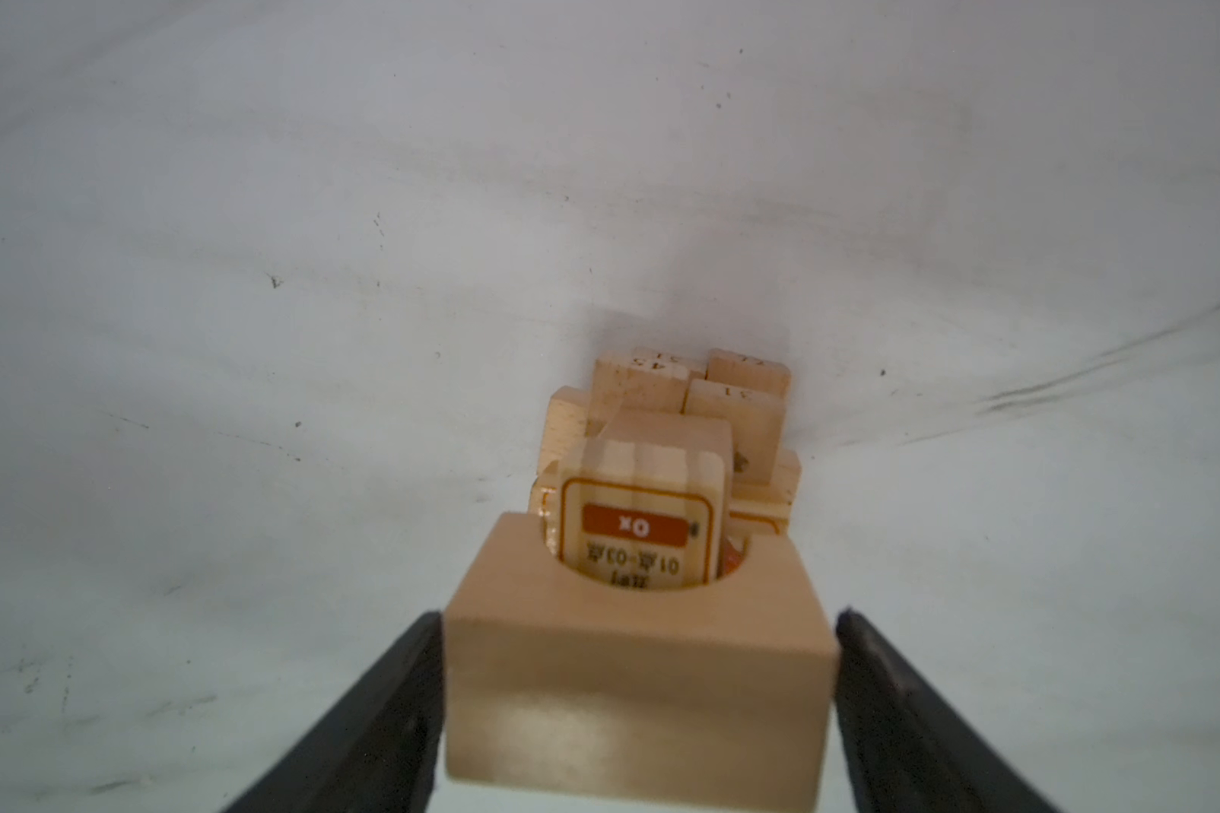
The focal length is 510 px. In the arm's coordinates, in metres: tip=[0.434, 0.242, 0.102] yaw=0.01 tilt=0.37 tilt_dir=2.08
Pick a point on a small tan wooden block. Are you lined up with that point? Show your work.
Small tan wooden block: at (638, 714)
Spot straight below the gripper: (633, 642)
Gap right in the image ≈ 0.003 m
Gap up in the image ≈ 0.000 m
Image right, in the arm's axes = (cos(yaw), sin(yaw)) = (cos(0.01), sin(0.01)) = (1.000, 0.010)
Image up, in the arm's axes = (-sin(yaw), cos(yaw)) = (-0.010, 1.000)
Move = gap right × image right + gap up × image up = 0.003 × (1.000, 0.010) + 0.000 × (-0.010, 1.000) = (0.003, 0.000) m
Target = tip + move = (0.434, 0.242) + (0.003, 0.000) = (0.437, 0.242) m
Distance to move = √(0.003² + 0.000²) = 0.003 m
Lined up (within 0.02 m)? 0.003 < 0.02, so yes
